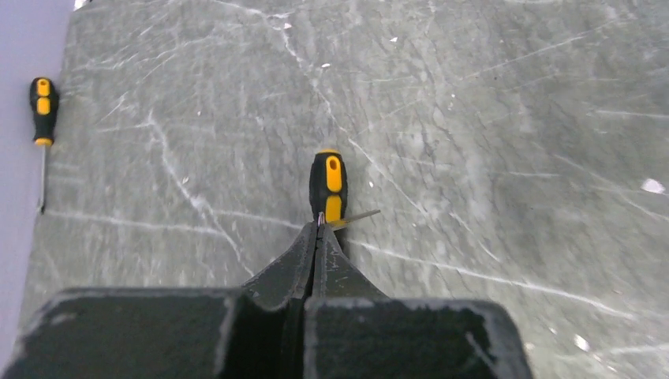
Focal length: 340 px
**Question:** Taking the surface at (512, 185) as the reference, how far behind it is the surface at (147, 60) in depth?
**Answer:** 19.5 centimeters.

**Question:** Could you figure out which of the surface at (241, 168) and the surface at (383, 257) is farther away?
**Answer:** The surface at (241, 168).

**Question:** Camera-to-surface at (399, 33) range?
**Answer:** 30.5 centimeters.

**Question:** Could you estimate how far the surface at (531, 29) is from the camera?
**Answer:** 26.1 centimeters.

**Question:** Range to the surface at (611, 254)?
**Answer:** 21.0 centimeters.

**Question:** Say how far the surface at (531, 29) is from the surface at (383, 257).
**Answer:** 21.1 centimeters.

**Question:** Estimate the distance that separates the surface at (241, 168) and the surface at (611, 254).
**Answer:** 29.8 centimeters.

